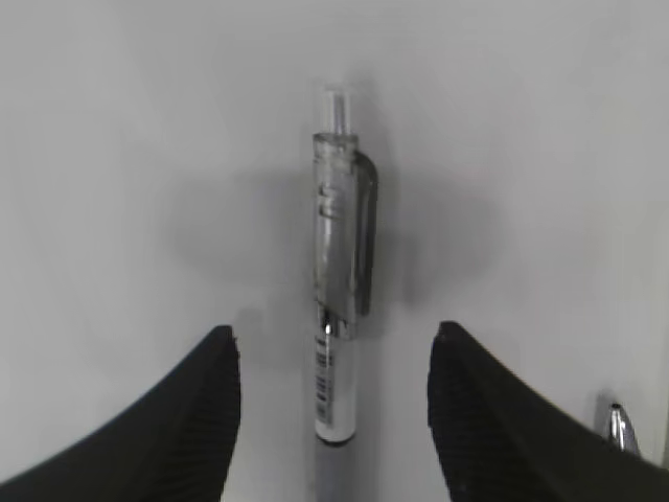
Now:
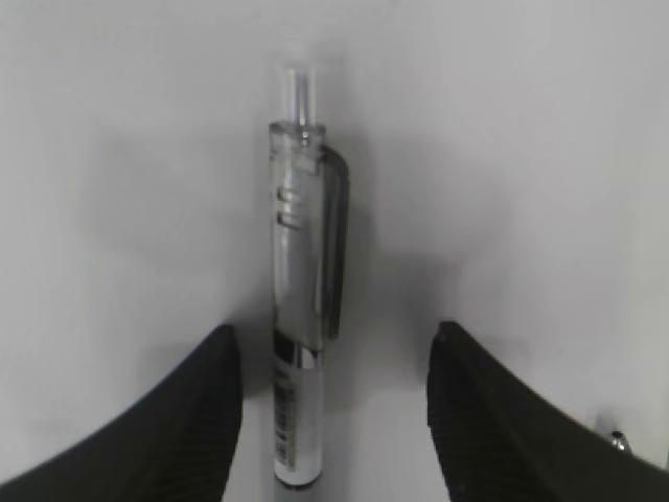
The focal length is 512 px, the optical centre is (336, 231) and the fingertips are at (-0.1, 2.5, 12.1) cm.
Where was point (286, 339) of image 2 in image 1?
[325, 311]
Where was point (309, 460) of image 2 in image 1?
[345, 420]
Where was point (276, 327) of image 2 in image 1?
[316, 301]
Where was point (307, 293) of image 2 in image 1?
[343, 272]
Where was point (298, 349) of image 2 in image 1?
[335, 321]
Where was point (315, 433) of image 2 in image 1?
[349, 396]
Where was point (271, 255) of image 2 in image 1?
[313, 241]
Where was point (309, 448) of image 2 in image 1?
[345, 409]
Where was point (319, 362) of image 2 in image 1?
[353, 334]
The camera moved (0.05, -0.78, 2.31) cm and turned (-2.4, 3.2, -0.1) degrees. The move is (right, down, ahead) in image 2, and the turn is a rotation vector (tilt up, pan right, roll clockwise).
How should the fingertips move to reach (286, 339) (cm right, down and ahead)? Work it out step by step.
Same point in image 1: (325, 311)
Lens distortion: small
Without the rotation = (325, 311) rotated by (2.4, -3.2, 0.1) degrees = (296, 289)
Disparity in y = 289 - 339 = -50 px
Pixels from centre = 289 - 231 = 58 px
Depth = (focal length · move down - pixels from centre · move ahead) / disparity = (512 · (-0.78) - 58 · 2.31) / (-50) = (-399.36 - 133.98) / (-50) = -533.34 / (-50) = 10.7 cm
Right of the camera = (x - centre x) · depth / focal length = (286 - 336) · 10.7 / 512 = -1.0 cm
Down from the camera = (y - centre y) · depth / focal length = (339 - 231) · 10.7 / 512 = 2.3 cm
Offset = (right, down, depth) - fingertips = (-1.0, 2.3, 10.7) - (-0.1, 2.5, 12.1) = (-0.9, -0.2, -1.4) cm
Between the fingers? yes
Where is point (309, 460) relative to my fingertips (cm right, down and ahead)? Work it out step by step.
Same point in image 1: (345, 420)
Lens distortion: small
Without the rotation = (345, 420) rotated by (2.4, -3.2, 0.1) degrees = (316, 396)
Disparity in y = 396 - 460 = -64 px
Pixels from centre = 396 - 231 = 165 px
Depth = (focal length · move down - pixels from centre · move ahead) / disparity = (512 · (-0.78) - 165 · 2.31) / (-64) = (-399.36 - 381.15) / (-64) = -780.51 / (-64) = 12.2 cm
Right of the camera = (x - centre x) · depth / focal length = (309 - 336) · 12.2 / 512 = -0.6 cm
Down from the camera = (y - centre y) · depth / focal length = (460 - 231) · 12.2 / 512 = 5.5 cm
Offset = (right, down, depth) - fingertips = (-0.6, 5.5, 12.2) - (-0.1, 2.5, 12.1) = (-0.5, 3.0, 0.1) cm
Between the fingers? no
